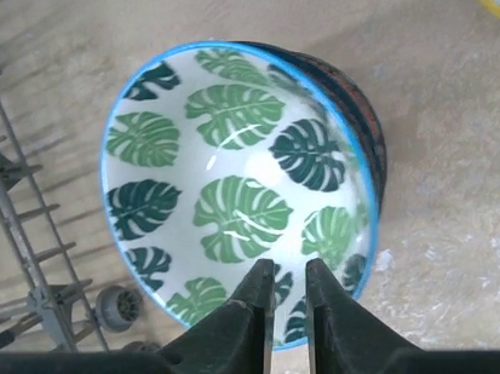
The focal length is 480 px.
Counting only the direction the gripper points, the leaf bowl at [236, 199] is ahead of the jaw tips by 0.068 m.
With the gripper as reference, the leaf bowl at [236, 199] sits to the left.
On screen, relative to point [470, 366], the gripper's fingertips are higher.
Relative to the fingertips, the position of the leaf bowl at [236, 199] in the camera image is higher.
